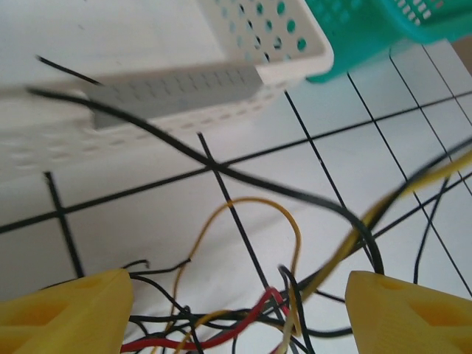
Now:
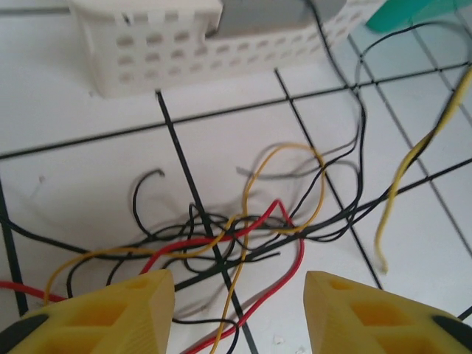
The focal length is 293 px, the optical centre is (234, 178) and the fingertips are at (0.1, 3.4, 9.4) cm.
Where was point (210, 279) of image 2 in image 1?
out of view
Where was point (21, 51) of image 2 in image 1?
out of view
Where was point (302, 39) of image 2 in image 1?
[222, 109]
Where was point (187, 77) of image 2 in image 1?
[82, 156]
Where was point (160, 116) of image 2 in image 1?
[47, 205]
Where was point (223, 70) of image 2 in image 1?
[128, 143]
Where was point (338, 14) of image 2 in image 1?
[260, 88]
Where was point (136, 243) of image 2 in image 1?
out of view
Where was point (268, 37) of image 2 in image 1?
[177, 115]
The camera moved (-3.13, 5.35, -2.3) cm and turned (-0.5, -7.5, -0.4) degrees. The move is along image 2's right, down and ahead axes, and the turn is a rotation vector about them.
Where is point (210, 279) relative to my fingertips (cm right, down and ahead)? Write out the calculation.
Same point in image 1: out of view, so can't triangulate
Depth ≈ 17.0 cm
Right of the camera = (x − centre x) × depth ÷ focal length = (210 − 234) × 17.0 ÷ 293 = -1.4 cm
Down from the camera = (y − centre y) × depth ÷ focal length = (279 − 178) × 17.0 ÷ 293 = 5.9 cm
Offset = (right, down, depth) − fingertips = (-1.4, 5.9, 17.0) − (0.1, 3.4, 9.4) = (-1.5, 2.5, 7.6) cm
Between the fingers? no
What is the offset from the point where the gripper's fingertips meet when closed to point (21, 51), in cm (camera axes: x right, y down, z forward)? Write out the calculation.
Same point in image 1: out of view, so can't triangulate
Depth ≈ 18.1 cm
Right of the camera ≈ -13.4 cm
Down from the camera ≈ -8.0 cm
Offset = (right, down, depth) − fingertips = (-13.4, -8.0, 18.1) − (0.1, 3.4, 9.4) = (-13.5, -11.4, 8.7) cm
Between the fingers? no
